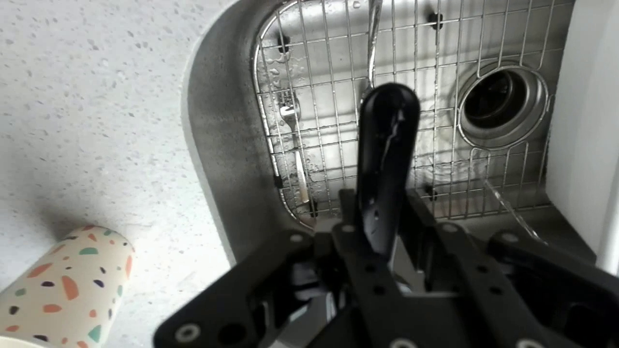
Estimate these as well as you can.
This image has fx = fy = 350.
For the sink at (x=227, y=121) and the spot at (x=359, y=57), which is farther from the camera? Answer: spot at (x=359, y=57)
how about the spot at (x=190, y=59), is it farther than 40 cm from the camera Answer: Nope.
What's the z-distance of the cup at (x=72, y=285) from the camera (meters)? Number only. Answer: 0.236
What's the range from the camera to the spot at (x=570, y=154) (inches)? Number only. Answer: 17.6
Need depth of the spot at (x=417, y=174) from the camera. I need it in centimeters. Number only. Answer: 54.7
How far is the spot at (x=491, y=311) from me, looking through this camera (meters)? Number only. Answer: 0.079
